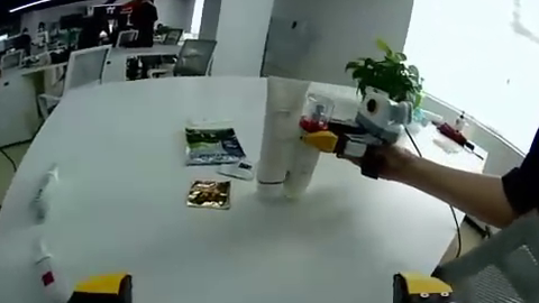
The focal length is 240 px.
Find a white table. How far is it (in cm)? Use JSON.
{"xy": [238, 273], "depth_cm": 25.1}
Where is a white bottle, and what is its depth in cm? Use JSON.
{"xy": [303, 157], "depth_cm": 34.1}
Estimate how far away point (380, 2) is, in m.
2.00
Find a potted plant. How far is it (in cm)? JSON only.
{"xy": [386, 74], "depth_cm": 89.3}
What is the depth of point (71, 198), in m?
0.28
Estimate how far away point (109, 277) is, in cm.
8.6
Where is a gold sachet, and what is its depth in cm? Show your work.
Position in the image: (208, 194)
Endpoints: (188, 195), (229, 195)
Size in pixels = 229 - 188 = 41 px
Actual size ~ 6.5 cm
Depth = focal length * actual size / size in pixels = 240 * 6.5 / 41 = 38.0 cm
